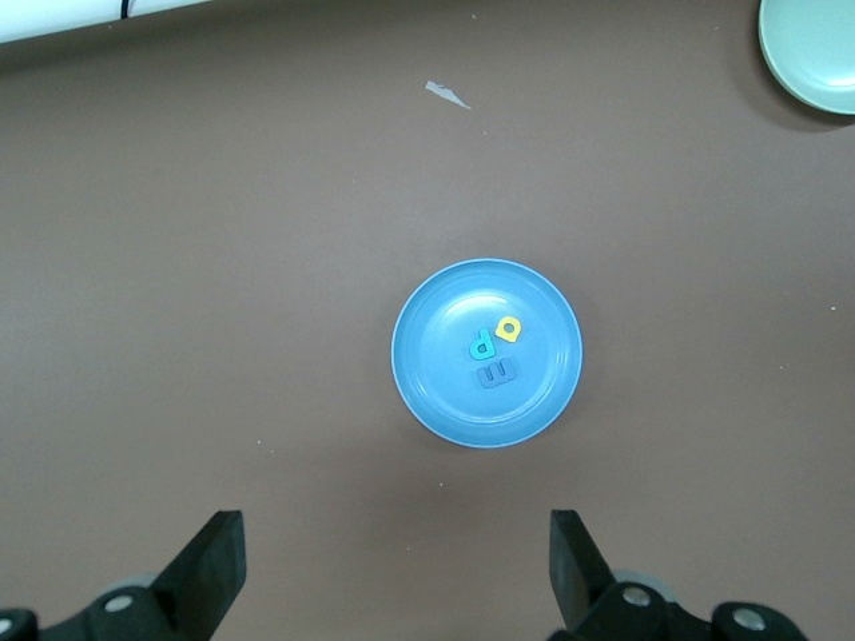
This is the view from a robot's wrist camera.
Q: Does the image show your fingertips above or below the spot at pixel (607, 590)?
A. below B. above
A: B.
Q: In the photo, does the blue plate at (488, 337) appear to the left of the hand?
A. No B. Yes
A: A.
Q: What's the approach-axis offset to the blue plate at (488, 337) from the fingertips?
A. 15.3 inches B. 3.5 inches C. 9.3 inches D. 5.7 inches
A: A.
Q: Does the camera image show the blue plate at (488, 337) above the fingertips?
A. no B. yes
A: B.
